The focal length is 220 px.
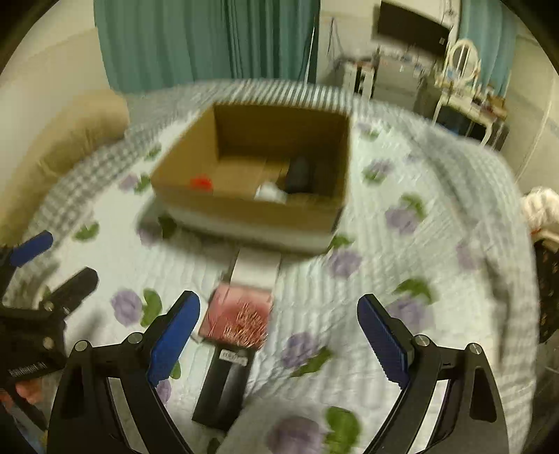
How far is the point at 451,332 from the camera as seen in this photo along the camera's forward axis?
12.3 centimetres

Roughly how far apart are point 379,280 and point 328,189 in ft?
0.523

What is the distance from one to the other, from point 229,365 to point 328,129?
34.3cm

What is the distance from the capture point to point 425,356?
0.184 ft

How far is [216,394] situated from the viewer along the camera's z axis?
16.7cm

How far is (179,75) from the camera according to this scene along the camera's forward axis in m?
1.111

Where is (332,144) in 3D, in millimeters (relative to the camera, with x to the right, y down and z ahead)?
(87, -147, 322)

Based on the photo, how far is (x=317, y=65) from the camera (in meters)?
1.645

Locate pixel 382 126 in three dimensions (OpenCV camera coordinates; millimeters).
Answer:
(250, -263, 431)

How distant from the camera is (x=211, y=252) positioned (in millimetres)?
281

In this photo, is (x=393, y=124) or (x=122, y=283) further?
(x=393, y=124)

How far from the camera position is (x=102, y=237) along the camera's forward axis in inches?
8.58

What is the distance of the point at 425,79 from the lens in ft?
4.382

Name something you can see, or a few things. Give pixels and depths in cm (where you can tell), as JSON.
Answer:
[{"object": "pink box", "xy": [240, 316], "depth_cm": 21.6}, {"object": "black box", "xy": [223, 387], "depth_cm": 17.4}, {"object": "cardboard box", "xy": [259, 210], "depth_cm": 20.7}, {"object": "white bottle", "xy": [271, 193]}, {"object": "dark block", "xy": [297, 174], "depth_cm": 29.2}]

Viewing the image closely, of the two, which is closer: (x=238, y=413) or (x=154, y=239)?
(x=238, y=413)

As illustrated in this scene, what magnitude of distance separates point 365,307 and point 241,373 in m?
0.162

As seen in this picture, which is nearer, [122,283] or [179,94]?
[122,283]

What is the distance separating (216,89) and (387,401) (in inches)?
30.47
